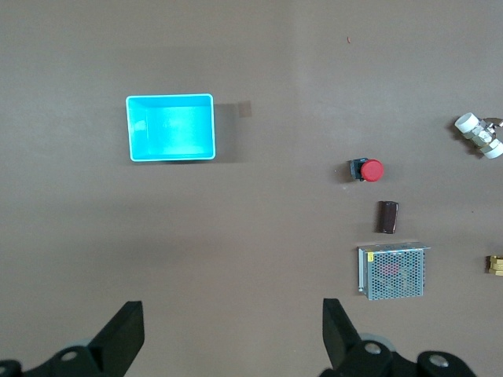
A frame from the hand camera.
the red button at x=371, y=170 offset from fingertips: Right: 209 millimeters / up: 68 millimeters / forward: 360 millimeters
